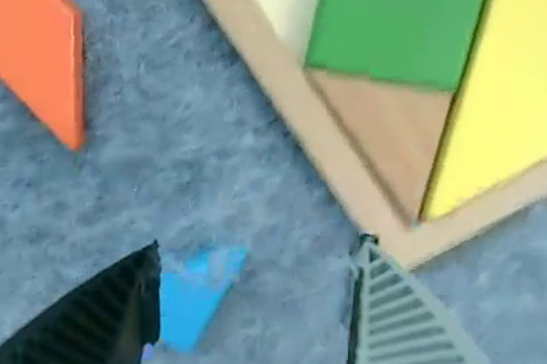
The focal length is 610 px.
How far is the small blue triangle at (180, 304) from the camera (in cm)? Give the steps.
Real size ≈ 2.9 cm
Edge pixels: (159, 340), (216, 249)
Apparent size = √((216 − 159)² + (340 − 249)²) = 107 px
Distance from the camera = focal length × real size / apparent size = 610 × 2.9 / 107 = 16.5 cm
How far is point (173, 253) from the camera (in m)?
0.166
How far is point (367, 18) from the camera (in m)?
0.138
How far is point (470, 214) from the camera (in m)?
0.149
